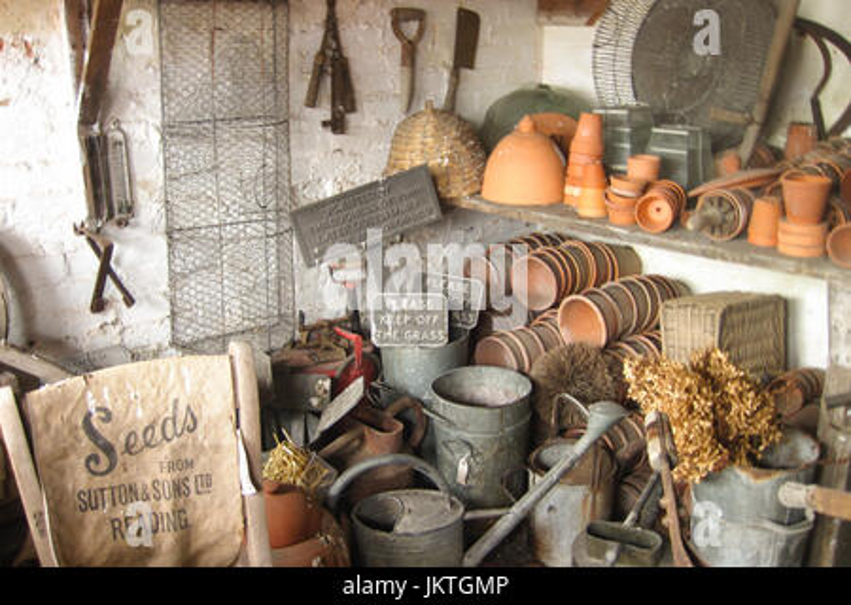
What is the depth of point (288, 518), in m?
2.361
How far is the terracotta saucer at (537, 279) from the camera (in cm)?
372.7
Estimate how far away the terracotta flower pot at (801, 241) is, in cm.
263.7
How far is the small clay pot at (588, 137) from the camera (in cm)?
334.6
